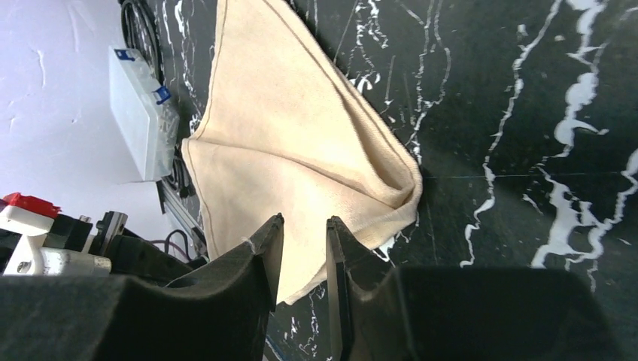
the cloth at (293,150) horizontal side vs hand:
left
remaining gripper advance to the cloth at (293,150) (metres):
0.127
